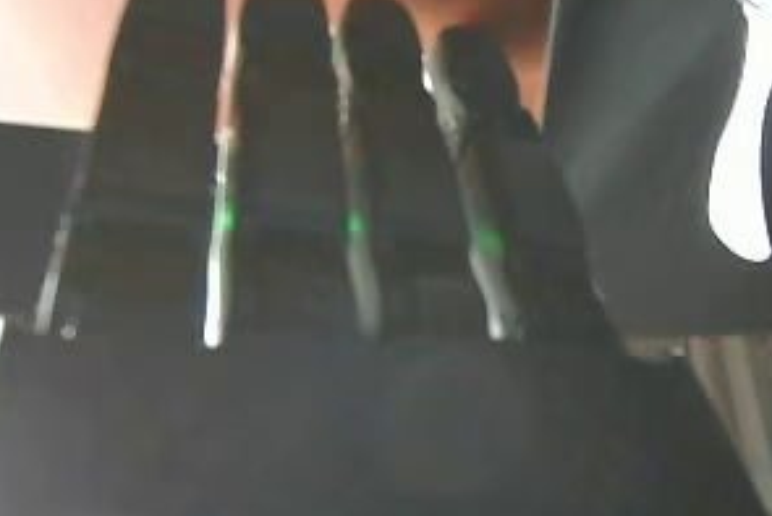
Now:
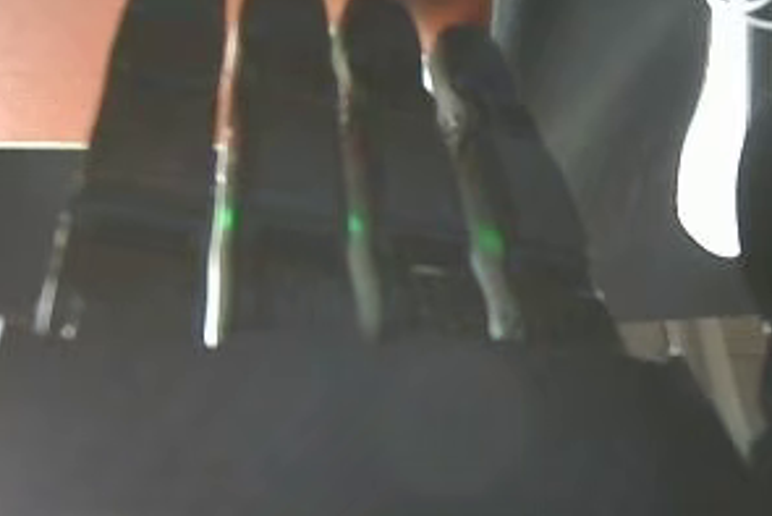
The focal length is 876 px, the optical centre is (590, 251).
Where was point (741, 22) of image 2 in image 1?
out of view
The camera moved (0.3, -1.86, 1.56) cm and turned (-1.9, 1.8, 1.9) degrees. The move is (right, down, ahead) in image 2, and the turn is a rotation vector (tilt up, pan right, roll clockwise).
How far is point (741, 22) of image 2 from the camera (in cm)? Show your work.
Match in image 1: out of view, so can't triangulate
Estimated depth: about 44.3 cm
